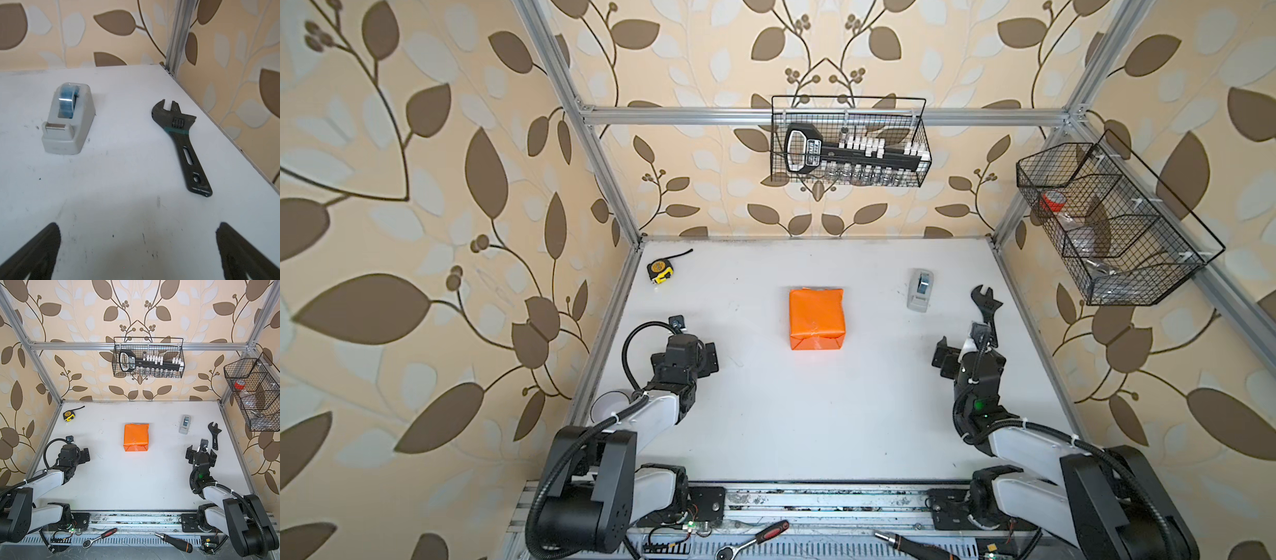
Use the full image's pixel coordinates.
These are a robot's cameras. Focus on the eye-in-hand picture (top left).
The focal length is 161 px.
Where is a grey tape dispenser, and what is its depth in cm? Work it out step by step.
Location: (68, 119)
Endpoints: (55, 154), (82, 83)
Span in pixels = sqrt((82 - 55)^2 + (154 - 83)^2) = 76 px
True span: about 12.9 cm
Distance = focal length * true span / span in pixels = 161 * 12.9 / 76 = 27.3 cm
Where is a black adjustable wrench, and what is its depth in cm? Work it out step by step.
Location: (184, 141)
Endpoints: (170, 109), (211, 194)
Span in pixels = sqrt((211 - 170)^2 + (194 - 109)^2) = 94 px
True span: about 16.1 cm
Distance = focal length * true span / span in pixels = 161 * 16.1 / 94 = 27.6 cm
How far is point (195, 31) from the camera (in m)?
0.389
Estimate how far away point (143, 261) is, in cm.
16.6
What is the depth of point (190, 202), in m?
0.214
